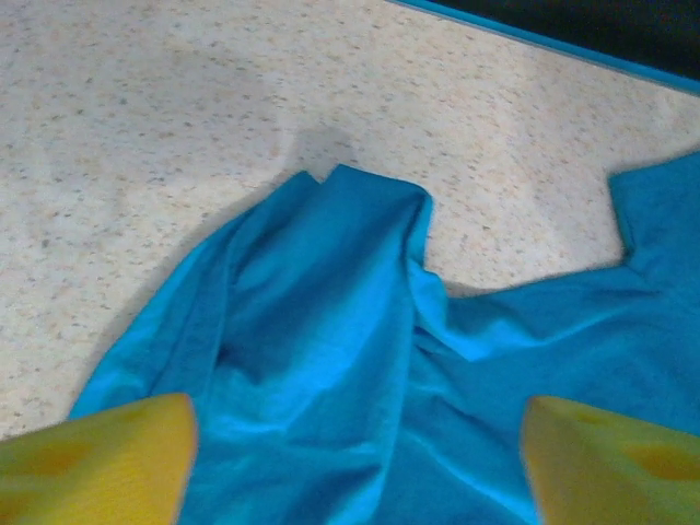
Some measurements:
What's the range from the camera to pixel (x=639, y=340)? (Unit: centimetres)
30.2 centimetres
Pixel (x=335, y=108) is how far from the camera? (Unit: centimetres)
30.7 centimetres
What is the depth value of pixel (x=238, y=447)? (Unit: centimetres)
24.7 centimetres
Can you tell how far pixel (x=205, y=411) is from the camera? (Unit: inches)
9.7 inches
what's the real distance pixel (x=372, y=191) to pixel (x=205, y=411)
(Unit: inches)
6.4 inches
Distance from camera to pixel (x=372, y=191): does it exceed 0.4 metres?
no
